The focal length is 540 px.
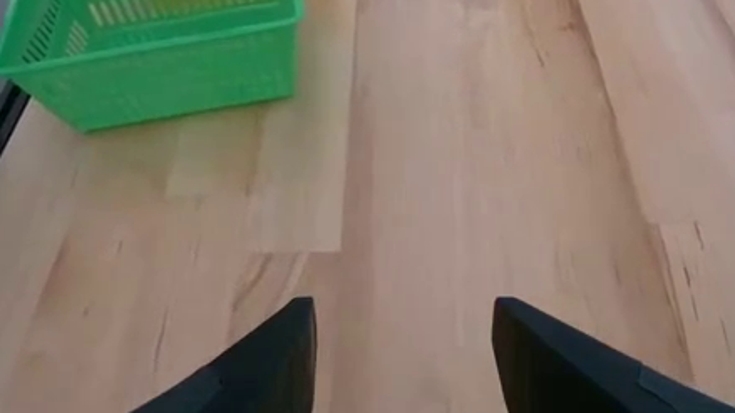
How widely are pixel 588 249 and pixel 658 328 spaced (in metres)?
0.042

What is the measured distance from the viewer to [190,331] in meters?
0.231

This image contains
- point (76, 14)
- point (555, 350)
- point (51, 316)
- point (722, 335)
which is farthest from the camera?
point (76, 14)

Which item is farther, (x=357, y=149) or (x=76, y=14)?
(x=76, y=14)

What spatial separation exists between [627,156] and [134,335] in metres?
0.244

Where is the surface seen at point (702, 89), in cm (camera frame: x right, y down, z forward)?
(17.6, -6.1, 28.8)

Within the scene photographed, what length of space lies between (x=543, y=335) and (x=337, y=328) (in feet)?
0.493

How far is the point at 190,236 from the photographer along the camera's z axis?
0.259 meters

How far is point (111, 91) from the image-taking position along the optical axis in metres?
0.274

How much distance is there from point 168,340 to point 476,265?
0.137 metres

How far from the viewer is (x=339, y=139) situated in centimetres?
28.7

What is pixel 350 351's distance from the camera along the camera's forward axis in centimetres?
22.1

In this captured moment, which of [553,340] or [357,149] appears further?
[357,149]

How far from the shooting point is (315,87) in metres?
0.310

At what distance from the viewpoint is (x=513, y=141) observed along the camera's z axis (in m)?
0.277

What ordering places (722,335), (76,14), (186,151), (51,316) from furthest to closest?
(76,14), (186,151), (51,316), (722,335)

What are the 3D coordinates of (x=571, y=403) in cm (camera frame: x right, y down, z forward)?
(2.9, 2.8, 7.5)

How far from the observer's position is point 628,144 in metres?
0.271

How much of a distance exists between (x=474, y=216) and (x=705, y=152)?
0.389 feet

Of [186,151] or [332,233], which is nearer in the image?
[332,233]

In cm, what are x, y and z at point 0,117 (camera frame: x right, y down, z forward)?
(-21.7, -5.2, 31.8)

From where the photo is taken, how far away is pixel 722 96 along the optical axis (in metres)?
0.284

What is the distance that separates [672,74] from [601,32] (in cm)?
4.7
